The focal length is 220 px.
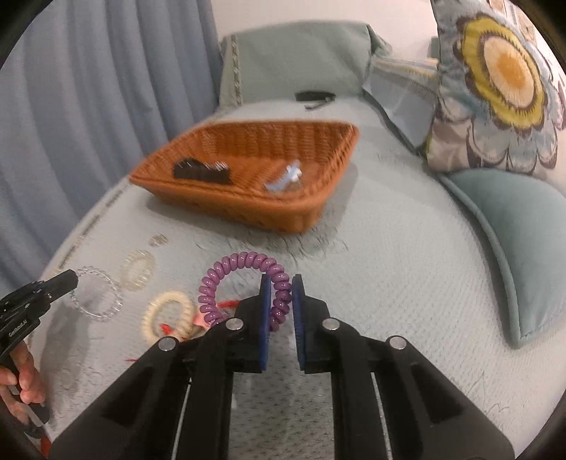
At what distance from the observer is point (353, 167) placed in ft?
1.005

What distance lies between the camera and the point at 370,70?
2.436ft

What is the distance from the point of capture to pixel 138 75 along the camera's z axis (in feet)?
1.666

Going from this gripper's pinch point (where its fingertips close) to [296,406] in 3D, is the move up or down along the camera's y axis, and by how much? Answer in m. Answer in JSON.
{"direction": "down", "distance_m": 0.074}

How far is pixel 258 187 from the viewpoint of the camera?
0.252 metres

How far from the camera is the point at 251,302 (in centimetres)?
9.2

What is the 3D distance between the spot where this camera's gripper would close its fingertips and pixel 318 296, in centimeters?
4.6

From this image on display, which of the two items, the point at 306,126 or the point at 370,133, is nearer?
the point at 306,126

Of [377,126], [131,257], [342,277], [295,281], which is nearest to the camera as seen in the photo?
[295,281]

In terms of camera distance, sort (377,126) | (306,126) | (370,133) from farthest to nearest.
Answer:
(377,126), (370,133), (306,126)

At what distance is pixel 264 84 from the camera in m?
0.913

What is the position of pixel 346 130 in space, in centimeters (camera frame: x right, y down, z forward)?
(8.3, -12.6, 24.7)

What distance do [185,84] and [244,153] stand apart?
0.815 m

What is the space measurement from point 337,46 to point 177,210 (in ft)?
3.439

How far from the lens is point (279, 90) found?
913 mm

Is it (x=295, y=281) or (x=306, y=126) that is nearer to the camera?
(x=295, y=281)

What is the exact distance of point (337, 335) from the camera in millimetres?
72

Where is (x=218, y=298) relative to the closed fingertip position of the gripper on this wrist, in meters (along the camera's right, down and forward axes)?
(-0.053, 0.020, 0.040)

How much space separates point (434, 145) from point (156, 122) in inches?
34.03

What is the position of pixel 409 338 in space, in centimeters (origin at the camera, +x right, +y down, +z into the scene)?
(9.5, 8.0, 12.7)

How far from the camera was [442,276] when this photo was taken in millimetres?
161

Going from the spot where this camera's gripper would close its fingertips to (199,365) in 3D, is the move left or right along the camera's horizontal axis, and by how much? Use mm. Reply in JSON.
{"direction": "left", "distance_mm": 27}

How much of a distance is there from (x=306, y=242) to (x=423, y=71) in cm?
50.2

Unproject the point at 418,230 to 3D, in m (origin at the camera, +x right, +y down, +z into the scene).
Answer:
(0.150, 0.000, 0.205)

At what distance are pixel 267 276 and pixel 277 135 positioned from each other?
0.250 m

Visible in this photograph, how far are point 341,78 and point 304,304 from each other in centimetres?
107.8

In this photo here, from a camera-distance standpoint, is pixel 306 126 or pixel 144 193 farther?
pixel 144 193
